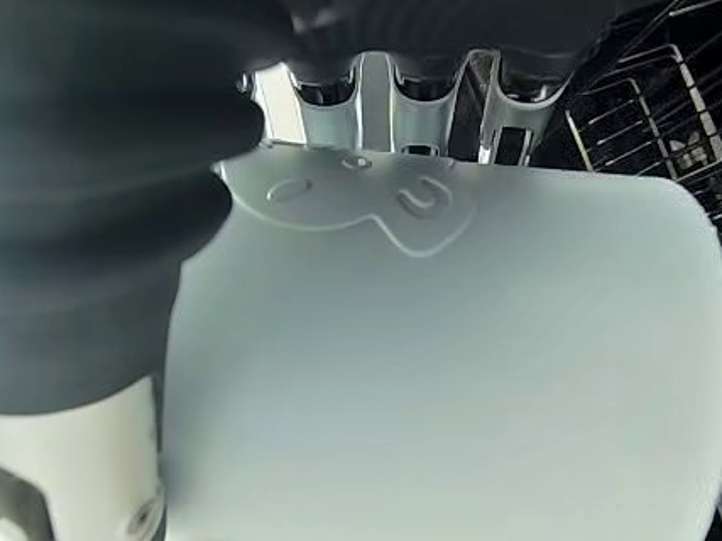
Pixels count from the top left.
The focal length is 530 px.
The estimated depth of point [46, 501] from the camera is 0.07 meters.
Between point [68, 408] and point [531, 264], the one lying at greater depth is point [531, 264].
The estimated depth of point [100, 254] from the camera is 0.05 meters.
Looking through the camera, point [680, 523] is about 0.08 meters away.
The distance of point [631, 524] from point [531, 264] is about 0.04 meters.
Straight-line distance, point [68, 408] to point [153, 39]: 0.04 meters.
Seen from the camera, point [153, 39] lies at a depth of 0.05 meters.
